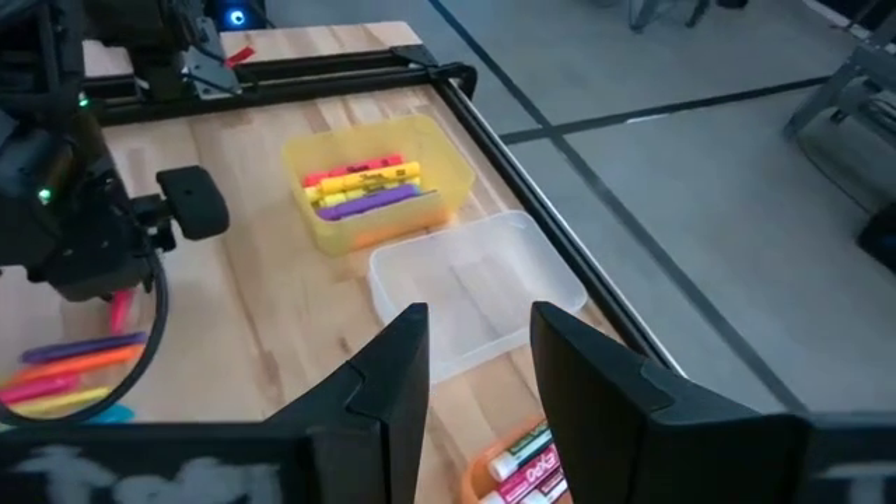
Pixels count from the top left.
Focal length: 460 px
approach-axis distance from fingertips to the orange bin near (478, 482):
0.186 m
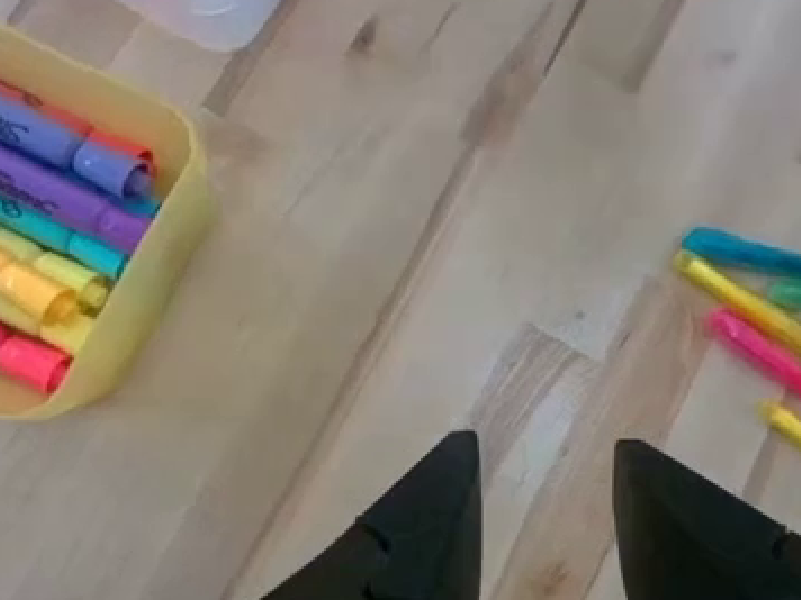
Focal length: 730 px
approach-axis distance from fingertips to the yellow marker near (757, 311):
0.235 m
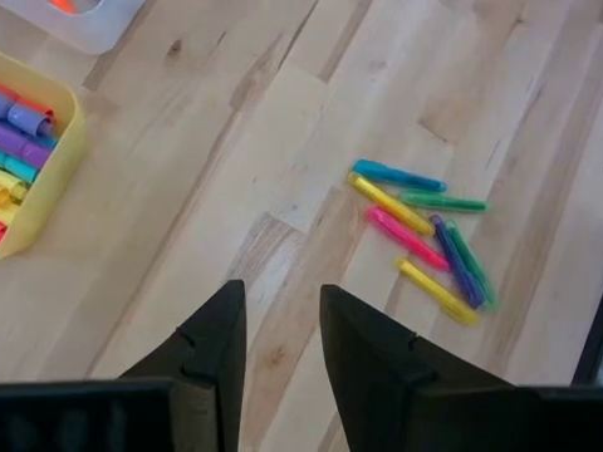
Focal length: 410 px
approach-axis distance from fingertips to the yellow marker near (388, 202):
0.236 m
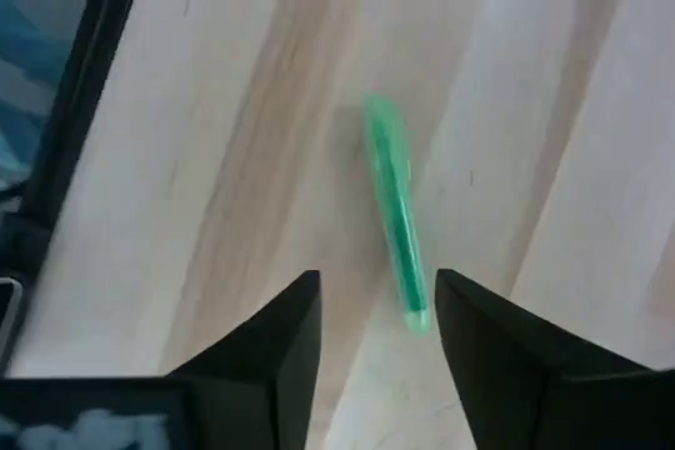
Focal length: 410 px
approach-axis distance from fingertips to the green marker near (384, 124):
0.062 m
